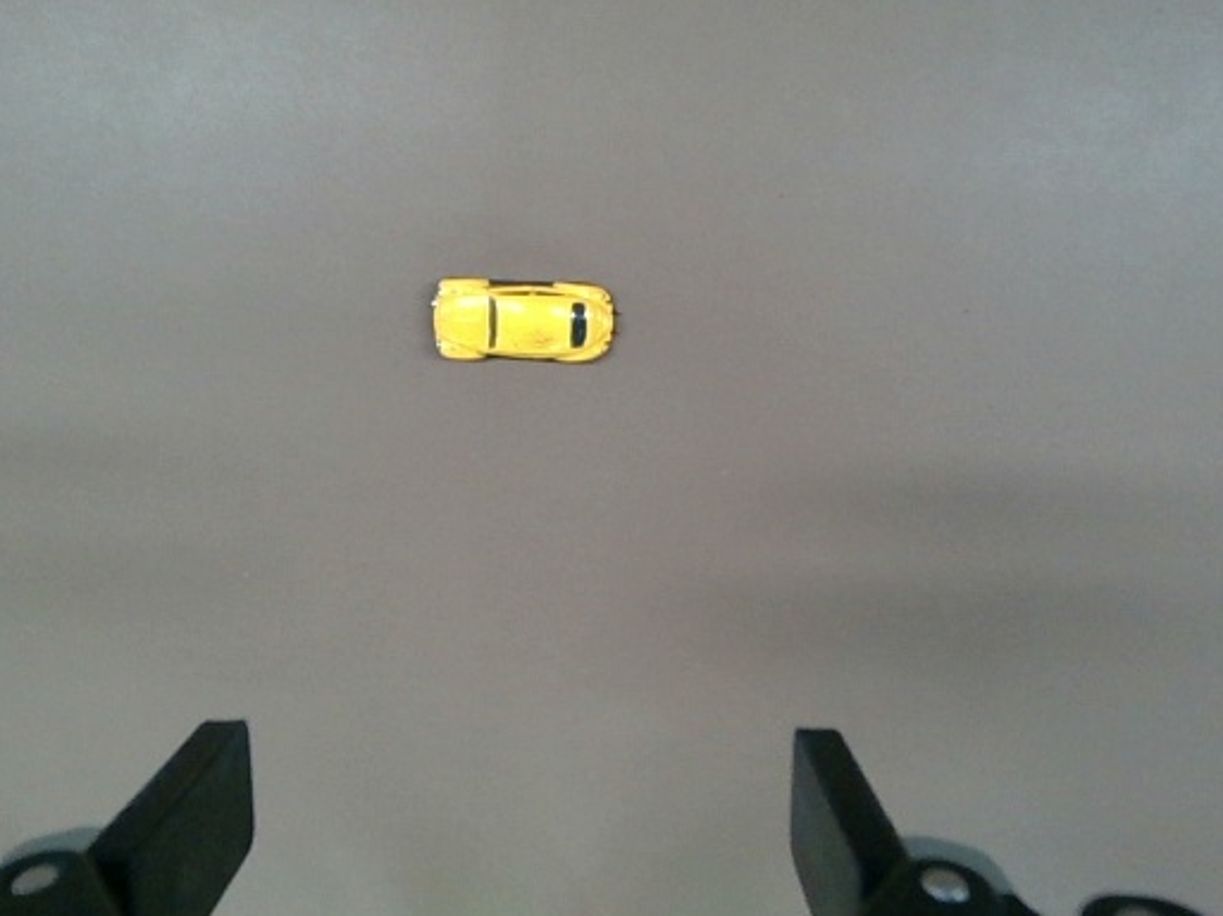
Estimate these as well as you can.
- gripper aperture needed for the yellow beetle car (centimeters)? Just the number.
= 4.4
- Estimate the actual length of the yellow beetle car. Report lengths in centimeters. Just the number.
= 10.7
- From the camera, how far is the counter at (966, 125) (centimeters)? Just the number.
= 53.3
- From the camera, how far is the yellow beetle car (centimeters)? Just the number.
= 52.6
